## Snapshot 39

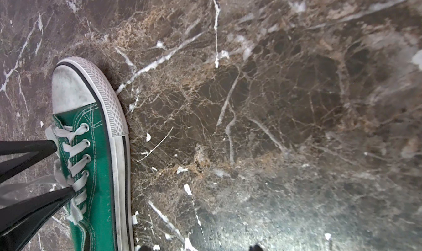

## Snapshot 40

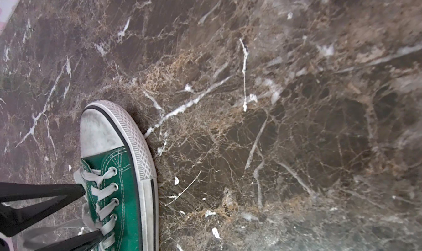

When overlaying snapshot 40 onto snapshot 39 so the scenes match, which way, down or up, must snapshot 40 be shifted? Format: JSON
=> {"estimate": "up"}
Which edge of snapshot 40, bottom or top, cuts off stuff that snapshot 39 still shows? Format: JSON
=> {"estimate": "bottom"}
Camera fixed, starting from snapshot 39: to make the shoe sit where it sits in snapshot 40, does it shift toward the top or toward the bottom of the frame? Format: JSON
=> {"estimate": "toward the bottom"}
